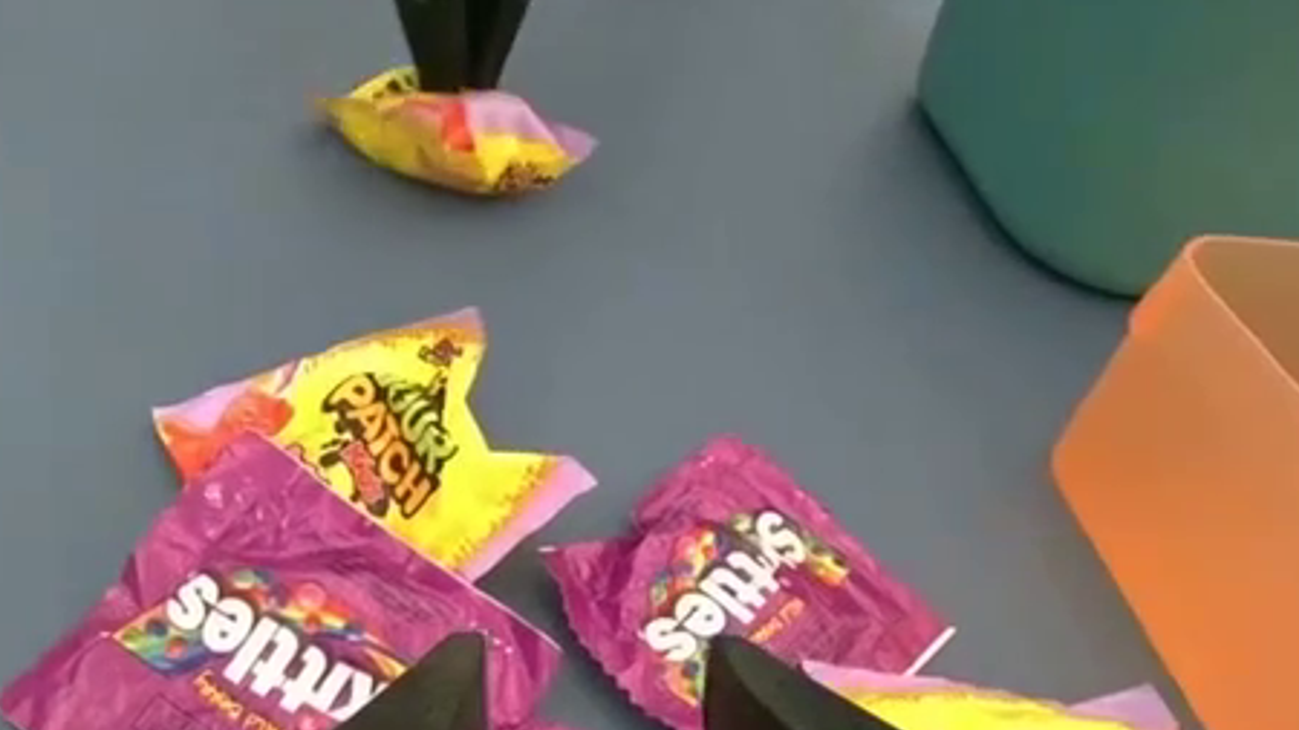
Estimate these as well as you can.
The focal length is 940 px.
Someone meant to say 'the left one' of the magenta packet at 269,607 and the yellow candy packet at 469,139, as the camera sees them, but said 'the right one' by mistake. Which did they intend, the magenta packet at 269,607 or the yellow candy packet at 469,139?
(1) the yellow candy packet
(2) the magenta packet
(2)
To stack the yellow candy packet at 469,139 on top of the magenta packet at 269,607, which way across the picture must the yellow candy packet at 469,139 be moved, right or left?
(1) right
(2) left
(2)
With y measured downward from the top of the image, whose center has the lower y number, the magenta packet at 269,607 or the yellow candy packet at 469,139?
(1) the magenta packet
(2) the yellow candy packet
(2)
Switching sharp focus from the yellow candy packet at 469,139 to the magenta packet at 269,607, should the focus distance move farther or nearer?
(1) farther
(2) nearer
(2)
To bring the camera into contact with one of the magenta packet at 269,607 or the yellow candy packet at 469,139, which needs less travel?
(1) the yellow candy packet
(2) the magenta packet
(2)
